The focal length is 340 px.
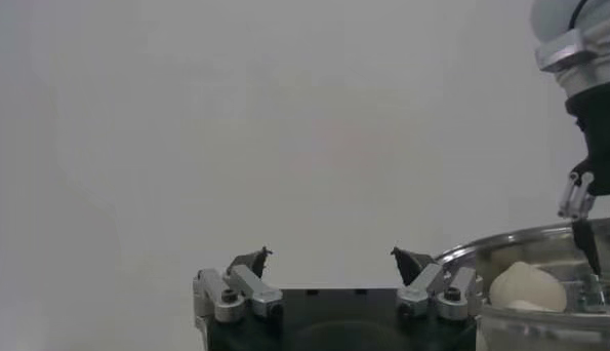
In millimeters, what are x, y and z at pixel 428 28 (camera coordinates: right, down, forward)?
(243, -290, 657)

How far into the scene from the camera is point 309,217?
0.64 meters

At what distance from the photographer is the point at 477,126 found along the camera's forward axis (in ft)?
2.17

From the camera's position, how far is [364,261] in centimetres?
64.8

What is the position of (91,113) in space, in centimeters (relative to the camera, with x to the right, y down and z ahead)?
(-38.9, -11.3, 62.2)

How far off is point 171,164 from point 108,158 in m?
0.12

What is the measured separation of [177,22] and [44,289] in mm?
545

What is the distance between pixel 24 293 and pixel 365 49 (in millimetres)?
774

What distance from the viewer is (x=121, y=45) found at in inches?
24.53

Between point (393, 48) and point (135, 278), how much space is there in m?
0.65

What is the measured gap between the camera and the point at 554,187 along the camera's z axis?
66.8cm

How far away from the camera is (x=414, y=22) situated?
656 mm

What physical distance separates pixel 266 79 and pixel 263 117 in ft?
0.23

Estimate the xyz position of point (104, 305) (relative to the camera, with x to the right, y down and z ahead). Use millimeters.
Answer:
(-370, 238, 623)

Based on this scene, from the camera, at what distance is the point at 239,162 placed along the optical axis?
637mm

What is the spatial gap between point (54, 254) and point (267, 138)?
44.0 cm

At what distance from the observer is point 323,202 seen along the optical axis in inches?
25.39

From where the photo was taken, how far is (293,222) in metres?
0.64
